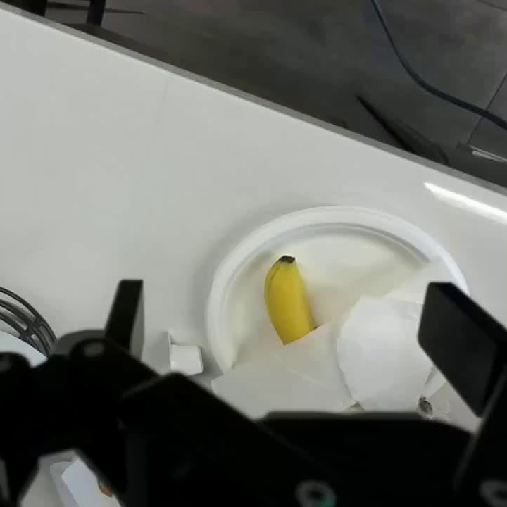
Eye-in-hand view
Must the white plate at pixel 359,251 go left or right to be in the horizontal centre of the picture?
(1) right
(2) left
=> (2)
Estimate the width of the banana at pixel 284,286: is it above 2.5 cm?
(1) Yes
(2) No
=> (1)
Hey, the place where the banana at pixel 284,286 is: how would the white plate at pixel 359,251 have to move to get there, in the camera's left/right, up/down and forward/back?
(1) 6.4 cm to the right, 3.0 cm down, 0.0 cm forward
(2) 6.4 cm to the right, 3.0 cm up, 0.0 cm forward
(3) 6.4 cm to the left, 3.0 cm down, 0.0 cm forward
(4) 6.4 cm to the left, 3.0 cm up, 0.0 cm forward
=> (3)
